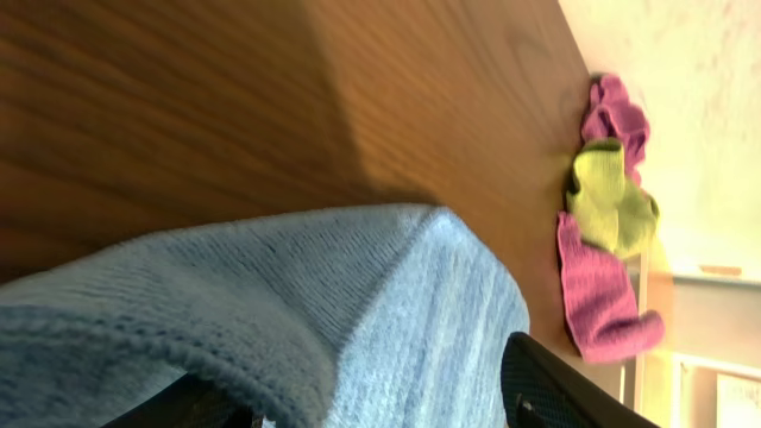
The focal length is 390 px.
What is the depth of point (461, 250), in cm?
21.7
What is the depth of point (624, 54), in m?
0.46
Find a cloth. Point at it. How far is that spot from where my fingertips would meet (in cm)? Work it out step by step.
Where the fingertips would meet: at (379, 351), depth ≈ 9.5 cm
Cloth: at (614, 333), depth ≈ 41.6 cm
Forward = object depth - fingertip depth = 41.6 - 9.5 = 32.1 cm
Right of the fingertips ≈ 25.2 cm
Down from the fingertips ≈ 9.5 cm
Total distance = sqrt(forward^2 + right^2 + down^2) = sqrt(32.1^2 + 25.2^2 + 9.5^2) = 41.9 cm
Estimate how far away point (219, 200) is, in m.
0.11
